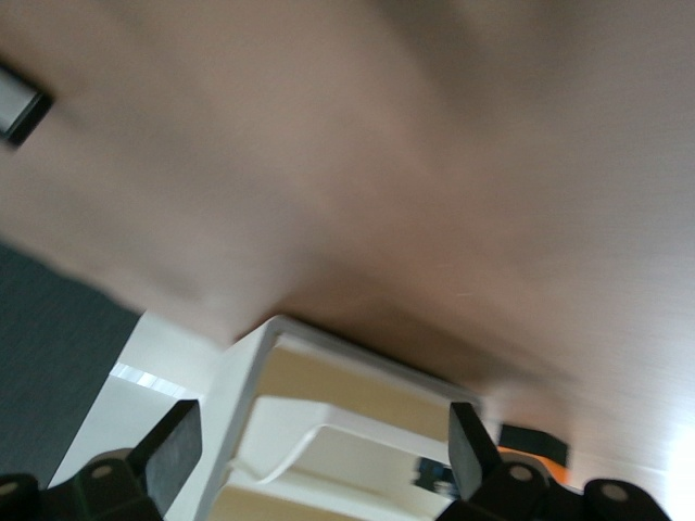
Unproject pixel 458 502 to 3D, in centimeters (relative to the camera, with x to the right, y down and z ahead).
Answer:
(2.3, 5.1, 8.9)

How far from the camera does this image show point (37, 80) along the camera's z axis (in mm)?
205

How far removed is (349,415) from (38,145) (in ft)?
0.930

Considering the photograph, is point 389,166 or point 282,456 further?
point 282,456

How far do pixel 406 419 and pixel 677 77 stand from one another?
0.428 m

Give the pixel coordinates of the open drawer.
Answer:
(326, 434)

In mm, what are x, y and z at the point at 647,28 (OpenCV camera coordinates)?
(71, -56, 100)

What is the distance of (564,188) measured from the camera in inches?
6.09

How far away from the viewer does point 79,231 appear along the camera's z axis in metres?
0.428

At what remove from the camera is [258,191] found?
232 millimetres

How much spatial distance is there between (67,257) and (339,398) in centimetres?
42.0

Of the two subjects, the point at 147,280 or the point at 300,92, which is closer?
the point at 300,92

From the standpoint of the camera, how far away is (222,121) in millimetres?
186

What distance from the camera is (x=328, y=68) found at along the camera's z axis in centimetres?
14.1

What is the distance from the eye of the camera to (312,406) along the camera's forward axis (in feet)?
1.060

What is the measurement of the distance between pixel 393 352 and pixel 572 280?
0.260 meters

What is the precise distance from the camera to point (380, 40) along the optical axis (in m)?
0.126

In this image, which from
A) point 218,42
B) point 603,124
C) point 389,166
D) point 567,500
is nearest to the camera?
point 567,500
